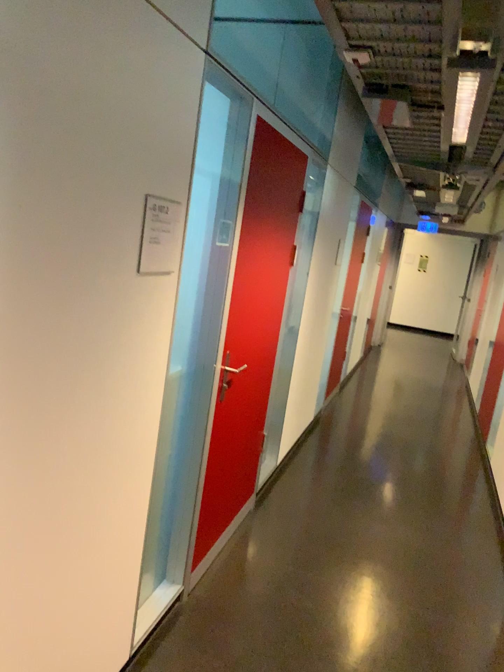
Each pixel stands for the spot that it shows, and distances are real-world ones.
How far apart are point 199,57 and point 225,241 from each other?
74 centimetres

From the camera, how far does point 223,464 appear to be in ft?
8.99

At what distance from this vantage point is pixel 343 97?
384 cm

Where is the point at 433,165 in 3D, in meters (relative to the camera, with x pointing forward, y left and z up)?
(3.90, -1.27, 1.14)

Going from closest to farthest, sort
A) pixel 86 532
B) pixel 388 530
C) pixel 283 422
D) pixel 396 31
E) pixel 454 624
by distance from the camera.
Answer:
pixel 86 532
pixel 396 31
pixel 454 624
pixel 388 530
pixel 283 422

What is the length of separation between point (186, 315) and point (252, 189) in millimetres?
606

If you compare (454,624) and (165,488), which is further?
(454,624)

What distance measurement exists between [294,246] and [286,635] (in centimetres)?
209

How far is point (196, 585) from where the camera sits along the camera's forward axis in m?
2.60

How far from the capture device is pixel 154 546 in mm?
2207

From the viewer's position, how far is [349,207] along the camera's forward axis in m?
4.62

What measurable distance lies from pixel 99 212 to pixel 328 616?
2093 millimetres

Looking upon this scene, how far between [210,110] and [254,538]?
221 cm

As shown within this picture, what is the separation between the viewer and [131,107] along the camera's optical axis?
137cm

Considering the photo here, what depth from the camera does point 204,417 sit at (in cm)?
242

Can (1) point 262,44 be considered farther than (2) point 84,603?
Yes

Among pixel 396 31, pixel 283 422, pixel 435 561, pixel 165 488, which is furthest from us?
pixel 283 422

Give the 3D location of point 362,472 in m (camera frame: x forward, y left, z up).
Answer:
(4.20, -0.84, -1.08)

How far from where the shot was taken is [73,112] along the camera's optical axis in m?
1.16

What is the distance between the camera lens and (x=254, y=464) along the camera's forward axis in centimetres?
337

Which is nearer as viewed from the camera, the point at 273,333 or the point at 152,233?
the point at 152,233

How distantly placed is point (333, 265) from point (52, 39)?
367 cm

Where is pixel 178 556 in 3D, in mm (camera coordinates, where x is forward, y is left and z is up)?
(2467, 320, -1005)
